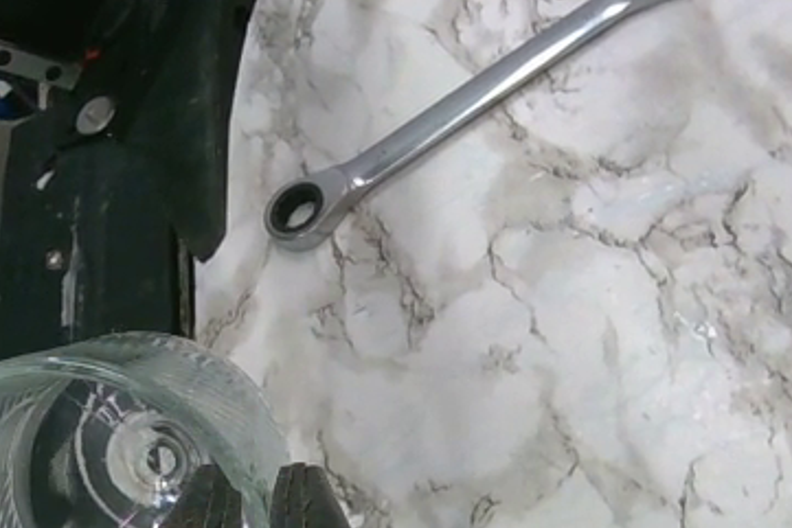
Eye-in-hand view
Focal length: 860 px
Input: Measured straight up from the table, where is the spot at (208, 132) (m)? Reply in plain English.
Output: The spot at (208, 132) is 0.13 m above the table.
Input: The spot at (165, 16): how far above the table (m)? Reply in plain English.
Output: Measured up from the table, the spot at (165, 16) is at 0.14 m.
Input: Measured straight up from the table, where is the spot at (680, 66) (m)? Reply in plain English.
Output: Relative to the table, the height of the spot at (680, 66) is 0.00 m.
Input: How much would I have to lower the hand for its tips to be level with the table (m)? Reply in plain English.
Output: The tool tip's height over the table is 0.18 m.
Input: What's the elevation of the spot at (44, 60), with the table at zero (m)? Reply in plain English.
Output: Relative to the table, the height of the spot at (44, 60) is 0.15 m.
